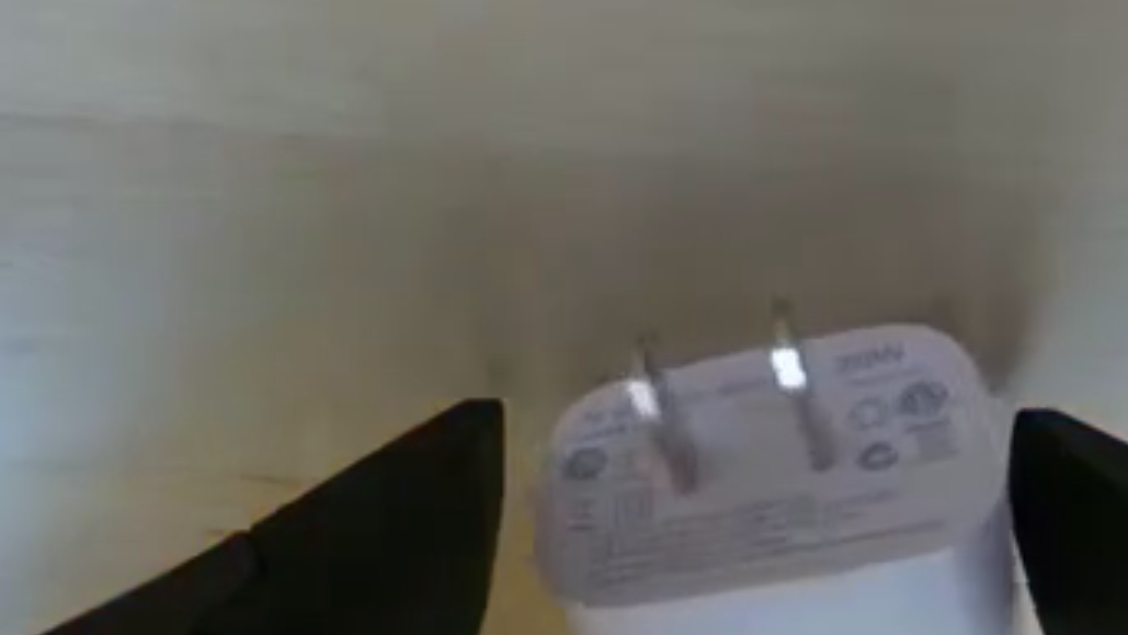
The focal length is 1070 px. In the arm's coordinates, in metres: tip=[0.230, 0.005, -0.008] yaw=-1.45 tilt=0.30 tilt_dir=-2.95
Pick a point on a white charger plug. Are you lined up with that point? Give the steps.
White charger plug: at (794, 551)
Where the gripper would land: (753, 450)
Offset right in the picture ≈ 0.002 m
Offset up in the picture ≈ 0.008 m (as if seen from straight overhead; perspective puts the point's pixel below the landing spot)
Picture right, in the arm's axes = (cos(yaw), sin(yaw)) = (cos(-1.45), sin(-1.45)) = (0.121, -0.993)
Picture up, in the arm's axes = (-sin(yaw), cos(yaw)) = (0.993, 0.121)
Move = offset right · picture right + offset up · picture up = 0.002 · (0.121, -0.993) + 0.008 · (0.993, 0.121) = (0.008, -0.001) m
Target = tip + move = (0.230, 0.005) + (0.008, -0.001) = (0.238, 0.004) m
Length of the move = √(0.008² + (-0.001)²) = 0.008 m
Lined up (within 0.02 m)? 0.008 < 0.02, so yes
